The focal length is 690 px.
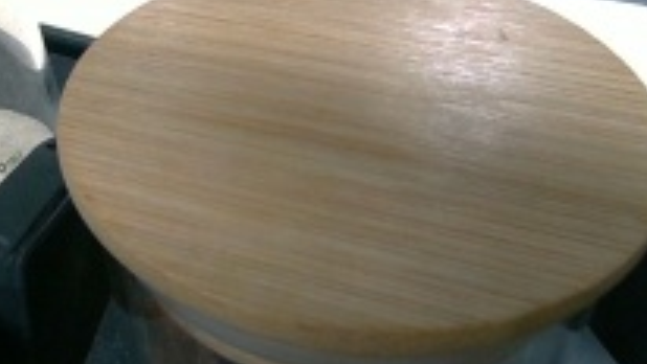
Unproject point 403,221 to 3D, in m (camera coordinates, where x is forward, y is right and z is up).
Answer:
(0.054, 0.006, -0.003)

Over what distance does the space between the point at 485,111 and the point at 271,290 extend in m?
0.03

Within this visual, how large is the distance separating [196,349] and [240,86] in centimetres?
2.4

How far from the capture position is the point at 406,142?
60 millimetres

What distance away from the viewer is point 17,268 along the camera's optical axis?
6.1 cm

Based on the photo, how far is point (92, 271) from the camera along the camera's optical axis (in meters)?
0.08

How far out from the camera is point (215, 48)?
0.07 metres

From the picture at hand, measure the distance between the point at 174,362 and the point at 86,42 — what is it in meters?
0.19

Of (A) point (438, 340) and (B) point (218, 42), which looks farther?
(B) point (218, 42)

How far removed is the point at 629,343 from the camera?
82mm

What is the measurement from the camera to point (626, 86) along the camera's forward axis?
6.8 cm

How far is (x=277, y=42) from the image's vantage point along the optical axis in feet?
0.23

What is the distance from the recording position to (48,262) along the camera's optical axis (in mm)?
66

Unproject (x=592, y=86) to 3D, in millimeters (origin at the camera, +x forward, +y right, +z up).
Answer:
(68, 26, 9)

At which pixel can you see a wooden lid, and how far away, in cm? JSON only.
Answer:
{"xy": [365, 164], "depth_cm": 5.8}

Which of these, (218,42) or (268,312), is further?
(218,42)

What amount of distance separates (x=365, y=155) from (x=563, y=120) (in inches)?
0.75
